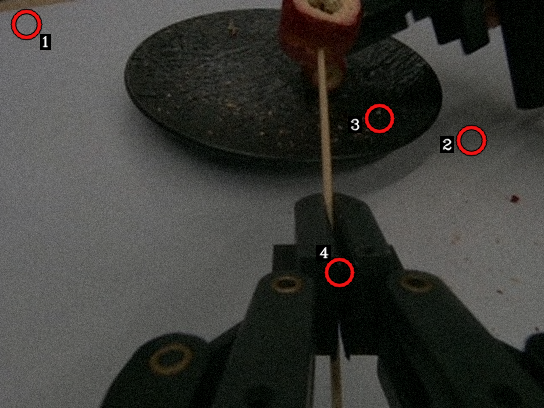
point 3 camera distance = 8.9 inches
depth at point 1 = 13.1 inches
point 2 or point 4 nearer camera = point 4
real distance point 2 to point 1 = 14.9 inches
